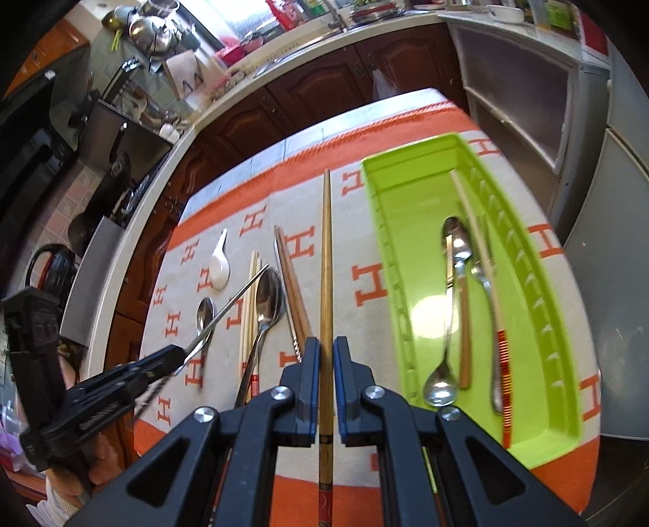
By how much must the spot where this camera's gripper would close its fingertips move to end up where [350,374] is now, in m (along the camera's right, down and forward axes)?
(0.009, 0.000, -0.038)

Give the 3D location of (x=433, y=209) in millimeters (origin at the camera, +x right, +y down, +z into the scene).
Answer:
(112, -72, 231)

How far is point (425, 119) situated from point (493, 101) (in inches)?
21.32

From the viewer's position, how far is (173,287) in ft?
1.364

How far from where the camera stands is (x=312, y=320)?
24.4 centimetres

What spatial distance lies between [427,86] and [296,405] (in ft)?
3.602

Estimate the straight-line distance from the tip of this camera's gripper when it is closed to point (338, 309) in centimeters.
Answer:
10.7

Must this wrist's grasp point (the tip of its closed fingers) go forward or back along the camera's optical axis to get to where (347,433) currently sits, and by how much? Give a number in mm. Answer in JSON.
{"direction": "back", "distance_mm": 63}

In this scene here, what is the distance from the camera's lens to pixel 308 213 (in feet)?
1.035

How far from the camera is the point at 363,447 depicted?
16.7 centimetres

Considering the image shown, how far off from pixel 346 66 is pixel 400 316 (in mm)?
935

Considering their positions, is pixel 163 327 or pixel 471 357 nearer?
pixel 471 357

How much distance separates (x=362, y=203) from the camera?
28.2cm

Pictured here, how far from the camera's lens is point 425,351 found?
179 mm

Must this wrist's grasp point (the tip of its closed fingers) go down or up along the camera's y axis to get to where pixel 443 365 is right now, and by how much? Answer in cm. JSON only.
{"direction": "down", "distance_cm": 2.8}

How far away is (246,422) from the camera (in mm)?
64

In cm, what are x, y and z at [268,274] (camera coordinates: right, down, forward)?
(-6.2, -0.5, 26.9)

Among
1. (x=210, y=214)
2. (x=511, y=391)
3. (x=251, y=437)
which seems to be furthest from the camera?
(x=210, y=214)

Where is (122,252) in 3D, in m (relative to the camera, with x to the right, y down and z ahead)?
(-0.522, -0.069, 0.480)

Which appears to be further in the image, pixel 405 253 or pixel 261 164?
pixel 261 164

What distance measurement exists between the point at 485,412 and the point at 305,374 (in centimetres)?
14.7

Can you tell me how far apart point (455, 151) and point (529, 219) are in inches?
4.28

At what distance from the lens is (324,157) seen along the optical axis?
1.189 ft

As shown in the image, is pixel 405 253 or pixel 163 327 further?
pixel 163 327

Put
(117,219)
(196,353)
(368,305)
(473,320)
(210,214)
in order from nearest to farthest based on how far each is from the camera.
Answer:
(473,320) < (368,305) < (196,353) < (210,214) < (117,219)

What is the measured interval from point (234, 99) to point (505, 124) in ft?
3.155

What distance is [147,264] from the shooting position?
1.858ft
